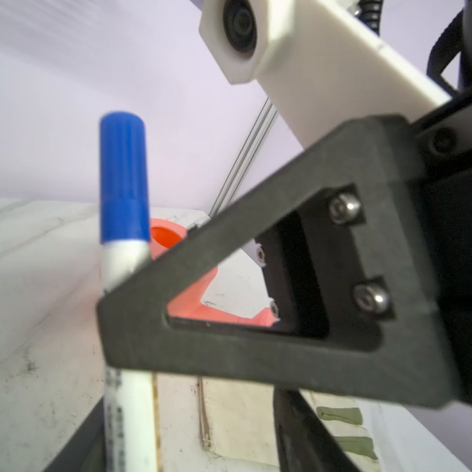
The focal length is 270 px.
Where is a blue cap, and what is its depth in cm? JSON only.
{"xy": [123, 137], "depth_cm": 7.4}
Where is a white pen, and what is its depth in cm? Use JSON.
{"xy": [131, 417], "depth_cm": 6.5}
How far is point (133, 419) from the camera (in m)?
0.065
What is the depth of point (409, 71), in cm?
8.0
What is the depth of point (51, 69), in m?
0.346
